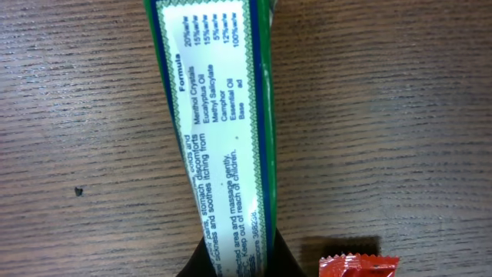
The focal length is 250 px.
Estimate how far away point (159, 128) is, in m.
0.093
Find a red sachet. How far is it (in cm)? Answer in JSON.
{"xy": [357, 265], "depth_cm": 9.9}
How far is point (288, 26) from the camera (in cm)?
8.6
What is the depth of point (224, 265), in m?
0.060
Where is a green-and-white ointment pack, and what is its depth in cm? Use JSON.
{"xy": [219, 115], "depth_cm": 5.3}
